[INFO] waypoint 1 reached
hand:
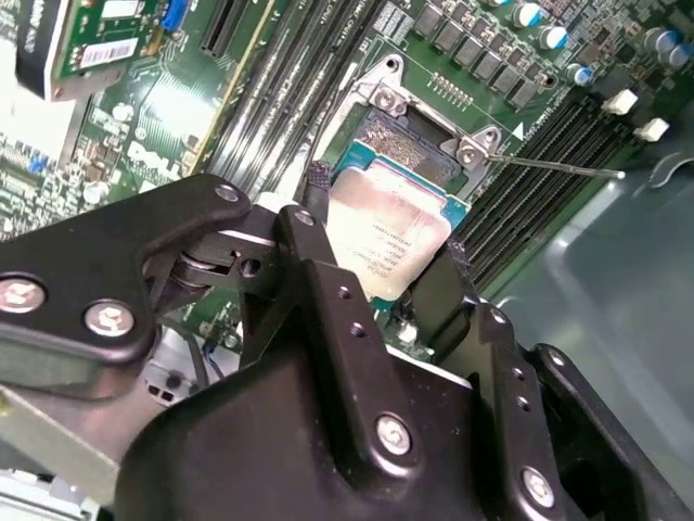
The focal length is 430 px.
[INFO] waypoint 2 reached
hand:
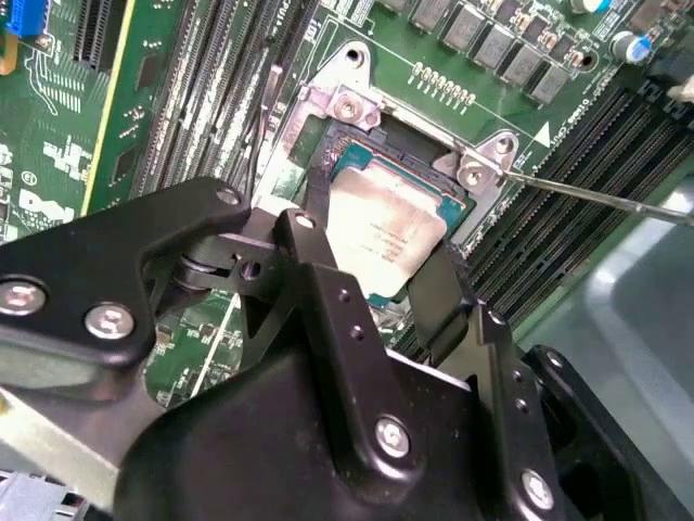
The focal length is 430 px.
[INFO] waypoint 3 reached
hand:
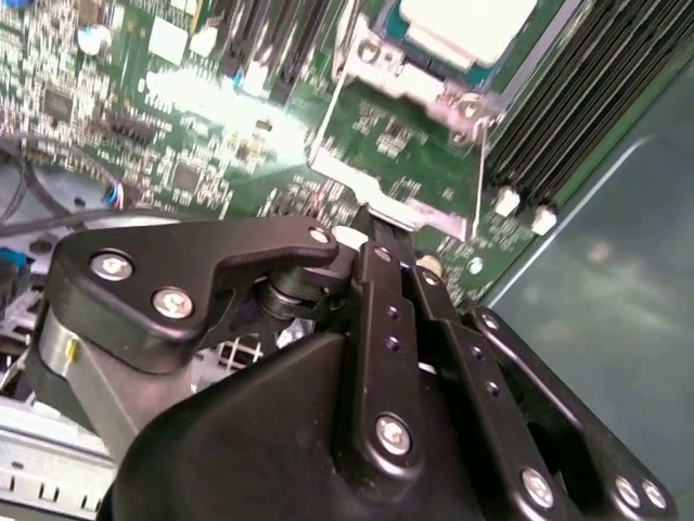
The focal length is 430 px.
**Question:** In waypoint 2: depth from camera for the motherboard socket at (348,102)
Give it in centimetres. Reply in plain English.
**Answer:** It's about 13.0 cm away.

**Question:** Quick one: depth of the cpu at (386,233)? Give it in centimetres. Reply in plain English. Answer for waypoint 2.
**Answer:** Depth: 14.6 cm.

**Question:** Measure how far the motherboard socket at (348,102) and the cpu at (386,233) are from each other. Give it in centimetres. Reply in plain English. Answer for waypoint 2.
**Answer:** Around 4.4 cm, point to point.

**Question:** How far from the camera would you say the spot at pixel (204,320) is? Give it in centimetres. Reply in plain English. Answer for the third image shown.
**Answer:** Roughly 7.1 cm from the viewpoint.

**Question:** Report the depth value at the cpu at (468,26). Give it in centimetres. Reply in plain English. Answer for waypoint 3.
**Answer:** Its depth is about 15.5 cm.

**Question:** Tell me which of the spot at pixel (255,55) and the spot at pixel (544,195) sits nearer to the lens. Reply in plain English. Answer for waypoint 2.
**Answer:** The spot at pixel (255,55) is closer to the camera.

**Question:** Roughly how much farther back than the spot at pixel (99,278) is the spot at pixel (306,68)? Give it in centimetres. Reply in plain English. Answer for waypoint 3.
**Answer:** Just about 10.5 cm.

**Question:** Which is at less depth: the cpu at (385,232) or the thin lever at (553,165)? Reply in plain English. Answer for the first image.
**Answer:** Going with the cpu.

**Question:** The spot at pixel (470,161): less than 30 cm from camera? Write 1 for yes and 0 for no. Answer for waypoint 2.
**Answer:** 1

